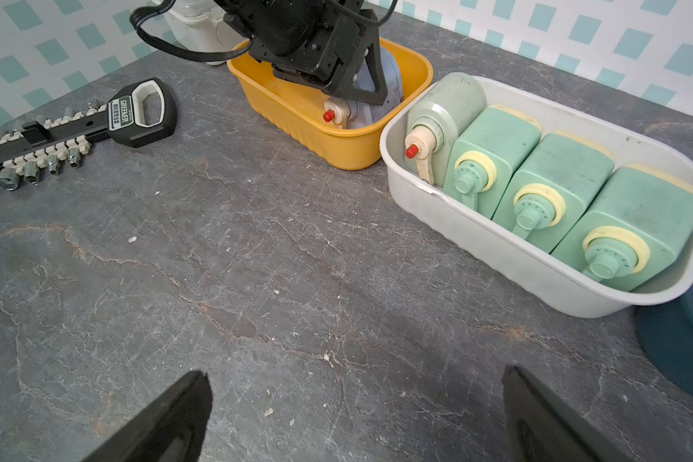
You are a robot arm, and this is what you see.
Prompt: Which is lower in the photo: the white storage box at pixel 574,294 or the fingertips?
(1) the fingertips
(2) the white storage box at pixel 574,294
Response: (1)

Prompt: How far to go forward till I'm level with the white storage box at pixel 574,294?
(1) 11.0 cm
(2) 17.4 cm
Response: (1)

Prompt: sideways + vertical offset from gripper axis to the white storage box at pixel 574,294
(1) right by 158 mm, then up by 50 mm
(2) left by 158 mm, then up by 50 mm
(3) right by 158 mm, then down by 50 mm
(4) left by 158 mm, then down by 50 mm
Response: (3)

